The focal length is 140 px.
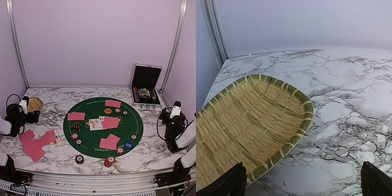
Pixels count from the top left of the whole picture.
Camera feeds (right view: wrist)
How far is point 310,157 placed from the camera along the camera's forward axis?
0.576 feet

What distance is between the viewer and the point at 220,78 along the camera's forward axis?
322 millimetres

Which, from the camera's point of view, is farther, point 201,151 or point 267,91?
point 267,91

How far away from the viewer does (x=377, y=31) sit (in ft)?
1.26

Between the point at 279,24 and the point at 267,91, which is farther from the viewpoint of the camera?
the point at 279,24

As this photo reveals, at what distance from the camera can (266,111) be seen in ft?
0.75

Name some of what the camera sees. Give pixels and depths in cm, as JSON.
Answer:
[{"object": "basket", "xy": [246, 123], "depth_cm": 21.4}]

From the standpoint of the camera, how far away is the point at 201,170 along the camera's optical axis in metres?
0.14

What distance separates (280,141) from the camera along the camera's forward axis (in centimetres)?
17.4

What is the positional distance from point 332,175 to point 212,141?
0.18 m

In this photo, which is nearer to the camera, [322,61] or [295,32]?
[322,61]

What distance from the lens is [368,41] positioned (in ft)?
1.36

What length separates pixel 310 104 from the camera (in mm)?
197

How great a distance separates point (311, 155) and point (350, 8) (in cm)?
41.1

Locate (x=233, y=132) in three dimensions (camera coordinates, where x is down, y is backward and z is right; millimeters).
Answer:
(53, -200, -97)

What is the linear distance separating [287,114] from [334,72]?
170 mm

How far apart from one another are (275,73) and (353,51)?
262 millimetres

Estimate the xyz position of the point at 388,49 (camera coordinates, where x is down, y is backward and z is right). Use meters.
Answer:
(-0.193, -0.429, 0.369)
